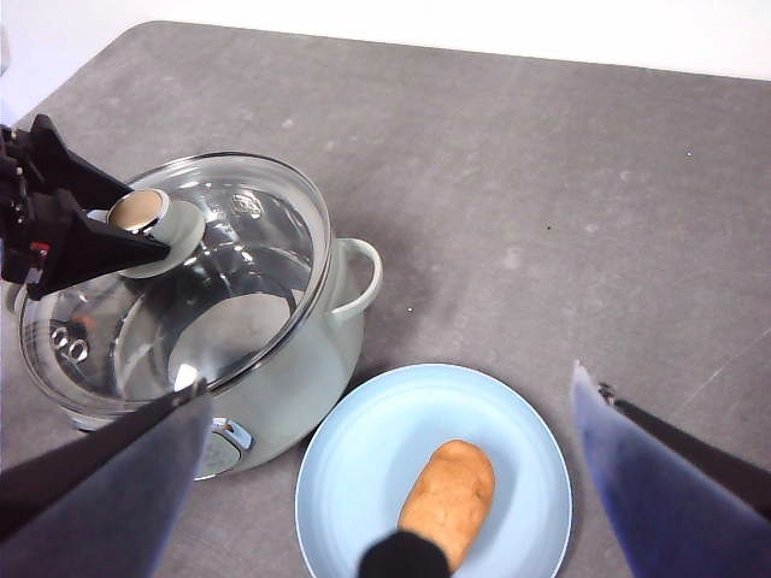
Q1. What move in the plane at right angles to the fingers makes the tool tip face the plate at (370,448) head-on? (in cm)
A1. 1.9 centimetres left / 20.7 centimetres down

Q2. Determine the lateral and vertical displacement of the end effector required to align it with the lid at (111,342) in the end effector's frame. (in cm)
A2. 24.0 centimetres left / 13.9 centimetres down

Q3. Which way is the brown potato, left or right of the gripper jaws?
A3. right

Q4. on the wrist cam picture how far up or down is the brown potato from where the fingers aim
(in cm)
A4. 18.8 centimetres down

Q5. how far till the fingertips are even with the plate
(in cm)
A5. 24.6 centimetres

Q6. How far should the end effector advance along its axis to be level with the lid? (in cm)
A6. 30.0 centimetres

